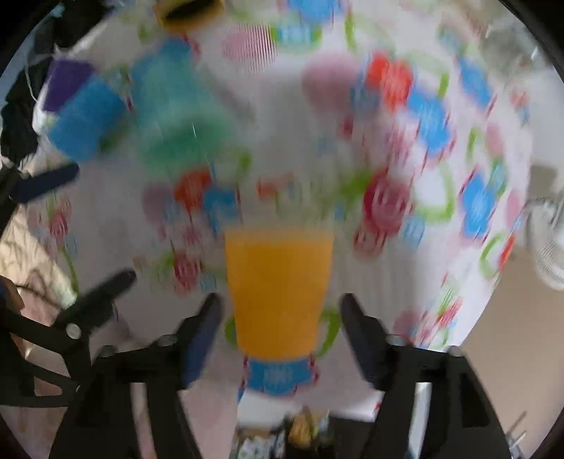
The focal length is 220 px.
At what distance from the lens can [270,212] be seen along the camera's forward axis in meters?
0.17

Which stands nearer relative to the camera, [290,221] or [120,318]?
[290,221]

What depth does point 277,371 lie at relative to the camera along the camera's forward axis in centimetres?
20.5

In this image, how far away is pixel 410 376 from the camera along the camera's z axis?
0.05 meters

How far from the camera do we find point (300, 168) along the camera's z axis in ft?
0.53

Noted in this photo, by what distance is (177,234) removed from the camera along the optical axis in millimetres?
174

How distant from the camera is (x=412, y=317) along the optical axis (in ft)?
0.63

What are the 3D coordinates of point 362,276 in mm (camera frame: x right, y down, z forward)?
(72, 31, 181)

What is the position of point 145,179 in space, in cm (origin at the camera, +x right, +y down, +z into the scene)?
(-12.3, -5.6, 16.4)

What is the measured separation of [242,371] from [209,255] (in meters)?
0.13

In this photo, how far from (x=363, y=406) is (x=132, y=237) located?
355 mm

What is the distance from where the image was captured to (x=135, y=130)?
0.15 m

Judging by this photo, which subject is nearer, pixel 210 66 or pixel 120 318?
pixel 210 66

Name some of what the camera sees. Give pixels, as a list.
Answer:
- orange cup [278,286]

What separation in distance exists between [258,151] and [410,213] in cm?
14.1

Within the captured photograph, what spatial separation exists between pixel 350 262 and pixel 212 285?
12.2 centimetres

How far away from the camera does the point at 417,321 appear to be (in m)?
0.19
